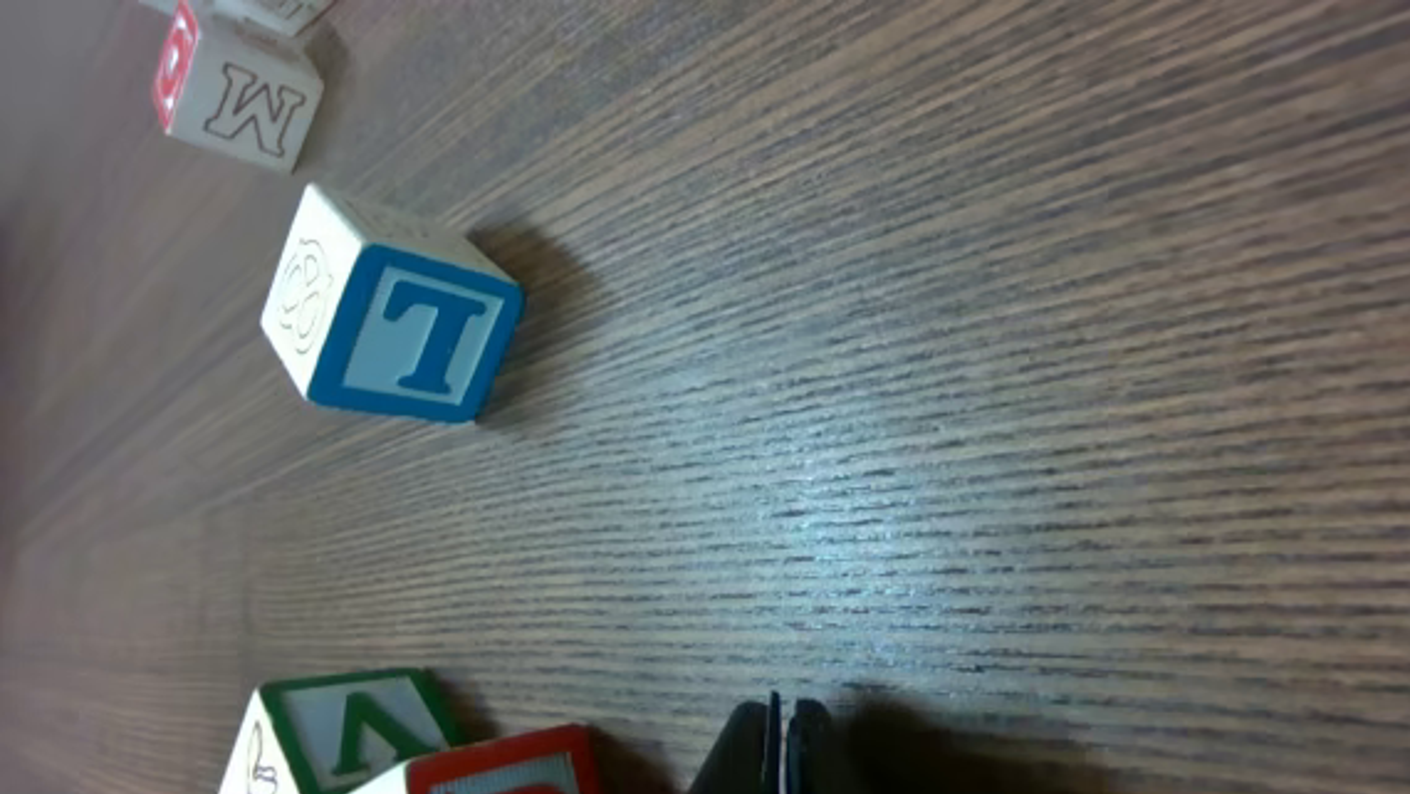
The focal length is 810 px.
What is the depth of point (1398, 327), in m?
0.067
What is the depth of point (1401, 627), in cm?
6.4
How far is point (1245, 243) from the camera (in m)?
0.074
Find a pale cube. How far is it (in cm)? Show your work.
Location: (392, 310)
Edges: (276, 280), (504, 356)
Size in pixels = sqrt((504 - 276)^2 + (356 - 280)^2) = 240 px
True size: about 4.1 cm
Distance = focal length * true size / size in pixels = 810 * 4.1 / 240 = 13.8 cm
